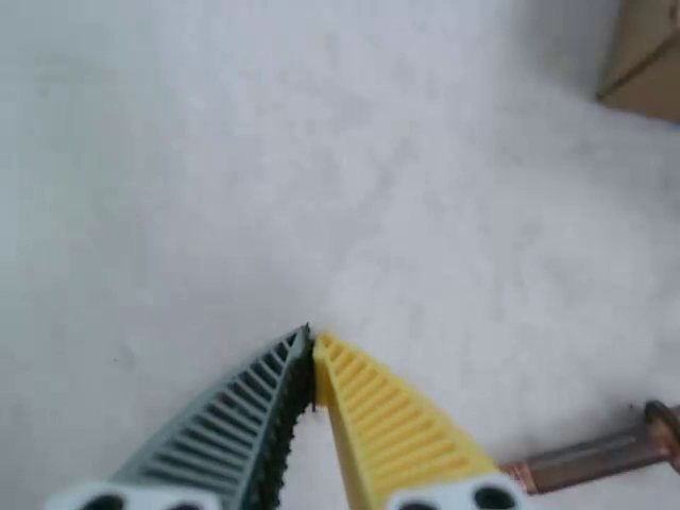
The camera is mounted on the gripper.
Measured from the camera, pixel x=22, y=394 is 156 mm away.
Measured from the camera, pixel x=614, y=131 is 152 mm away.
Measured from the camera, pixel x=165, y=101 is 164 mm away.
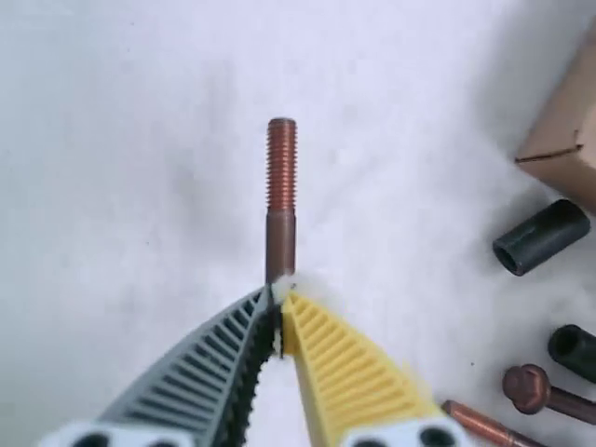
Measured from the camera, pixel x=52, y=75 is 189 mm away.
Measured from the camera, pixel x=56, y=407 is 182 mm away.
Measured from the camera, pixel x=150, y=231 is 188 mm away.
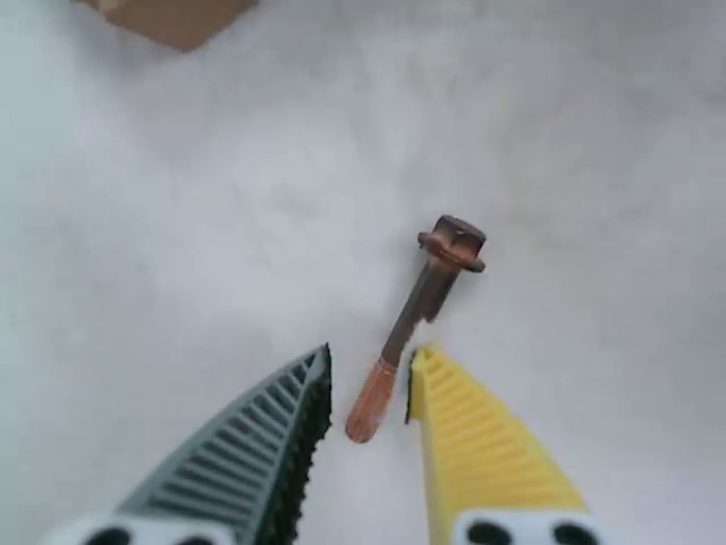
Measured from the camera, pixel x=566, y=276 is 152 mm away.
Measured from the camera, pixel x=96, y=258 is 182 mm away.
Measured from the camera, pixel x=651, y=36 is 139 mm away.
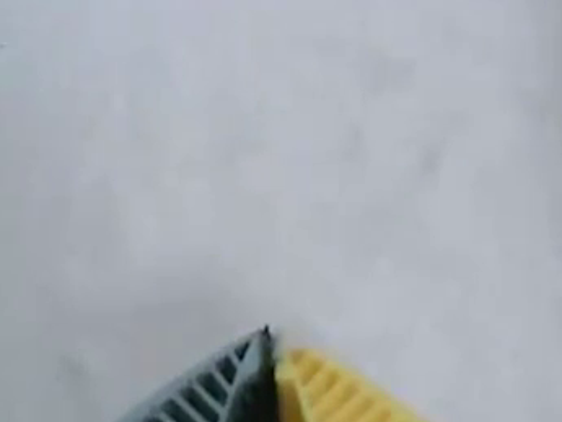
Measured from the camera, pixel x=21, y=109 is 200 mm away.
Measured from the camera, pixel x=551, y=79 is 183 mm away.
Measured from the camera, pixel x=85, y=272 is 181 mm away.
